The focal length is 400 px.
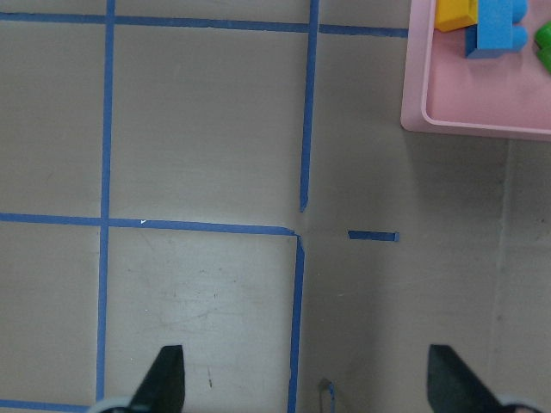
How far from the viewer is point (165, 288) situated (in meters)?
0.491

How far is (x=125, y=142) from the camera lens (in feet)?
1.577

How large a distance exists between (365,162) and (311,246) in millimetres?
120

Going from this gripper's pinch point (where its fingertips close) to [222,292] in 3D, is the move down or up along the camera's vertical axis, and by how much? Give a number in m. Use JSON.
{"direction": "down", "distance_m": 0.047}

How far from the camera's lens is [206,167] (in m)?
0.481

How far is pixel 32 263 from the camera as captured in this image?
0.492m

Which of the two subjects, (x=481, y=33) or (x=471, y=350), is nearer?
(x=481, y=33)

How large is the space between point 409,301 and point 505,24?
1.076 ft

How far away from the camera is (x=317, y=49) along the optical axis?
18.47 inches

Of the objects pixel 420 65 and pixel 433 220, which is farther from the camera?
pixel 433 220

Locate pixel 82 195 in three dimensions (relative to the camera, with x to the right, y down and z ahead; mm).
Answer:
(-238, -15, 486)

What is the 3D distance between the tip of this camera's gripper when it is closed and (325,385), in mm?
373

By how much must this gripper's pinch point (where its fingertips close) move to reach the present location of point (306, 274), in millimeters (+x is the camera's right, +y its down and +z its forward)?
(23, 23, 325)

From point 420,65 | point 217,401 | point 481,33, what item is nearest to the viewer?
point 420,65

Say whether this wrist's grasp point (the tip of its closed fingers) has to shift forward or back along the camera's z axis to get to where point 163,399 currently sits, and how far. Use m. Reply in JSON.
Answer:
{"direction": "back", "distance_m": 0.041}

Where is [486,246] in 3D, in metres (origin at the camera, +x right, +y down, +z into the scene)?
(0.251, 0.046, 0.479)

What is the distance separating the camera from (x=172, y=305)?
0.492 meters

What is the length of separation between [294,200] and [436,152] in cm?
17.6

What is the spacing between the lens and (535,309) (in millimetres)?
482

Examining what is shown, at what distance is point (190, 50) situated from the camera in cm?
47.2

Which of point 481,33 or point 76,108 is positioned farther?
point 76,108

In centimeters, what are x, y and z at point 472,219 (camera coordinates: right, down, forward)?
(23.2, 1.4, 47.7)

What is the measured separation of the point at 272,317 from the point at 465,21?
396mm

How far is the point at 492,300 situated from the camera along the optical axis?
0.483 meters

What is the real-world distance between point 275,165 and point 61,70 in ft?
0.916

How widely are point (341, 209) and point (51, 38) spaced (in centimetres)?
40.2

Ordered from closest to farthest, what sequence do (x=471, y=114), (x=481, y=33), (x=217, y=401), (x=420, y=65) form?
(x=420, y=65)
(x=481, y=33)
(x=471, y=114)
(x=217, y=401)
